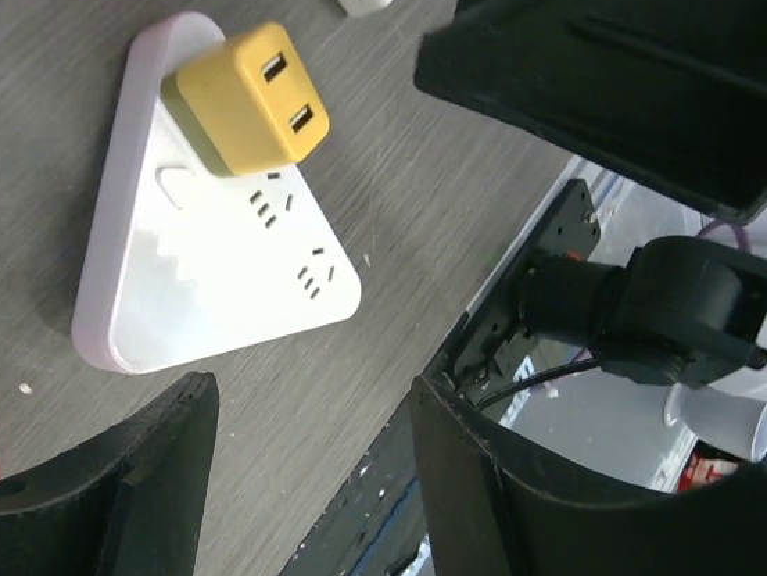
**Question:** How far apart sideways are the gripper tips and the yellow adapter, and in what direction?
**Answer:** 0.019 m to the left

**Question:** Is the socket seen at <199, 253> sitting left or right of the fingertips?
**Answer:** left

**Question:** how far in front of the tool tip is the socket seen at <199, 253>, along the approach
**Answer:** 0.068 m

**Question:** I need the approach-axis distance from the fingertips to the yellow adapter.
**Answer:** 0.077 m

